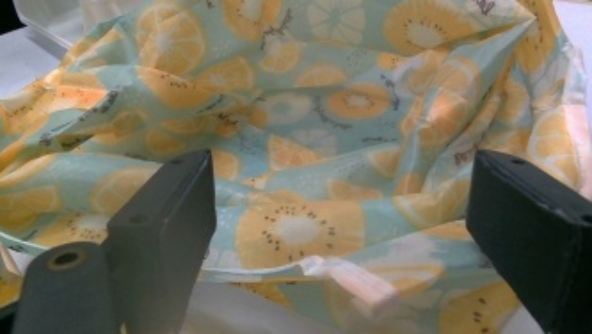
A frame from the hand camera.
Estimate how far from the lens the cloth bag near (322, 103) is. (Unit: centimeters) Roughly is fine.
Its depth is about 26 centimetres.
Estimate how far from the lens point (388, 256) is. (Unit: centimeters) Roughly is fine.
Its depth is about 9 centimetres.
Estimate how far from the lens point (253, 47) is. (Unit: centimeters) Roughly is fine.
Its depth is about 26 centimetres.
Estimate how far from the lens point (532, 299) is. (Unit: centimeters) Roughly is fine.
Its depth is about 7 centimetres.
